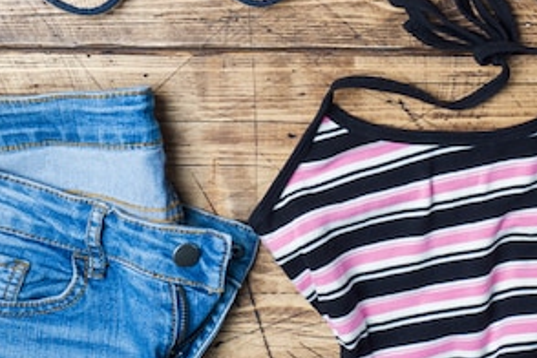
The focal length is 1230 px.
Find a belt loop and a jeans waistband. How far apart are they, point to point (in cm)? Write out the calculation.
Belt loop: pixel (97, 240), depth ≈ 80.7 cm
Jeans waistband: pixel (53, 185), depth ≈ 82.1 cm
Gap in the image plane ≈ 4.7 cm
Depth gap = 82.1 - 80.7 = 1.4 cm
Distance = √(gap in the image plane² + depth gap²) = √(4.7² + 1.4²) = 4.9 cm
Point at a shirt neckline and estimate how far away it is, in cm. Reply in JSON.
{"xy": [517, 128], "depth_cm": 82.3}
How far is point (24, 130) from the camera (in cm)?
82.1
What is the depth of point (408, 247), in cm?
82.0
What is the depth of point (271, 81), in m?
0.854
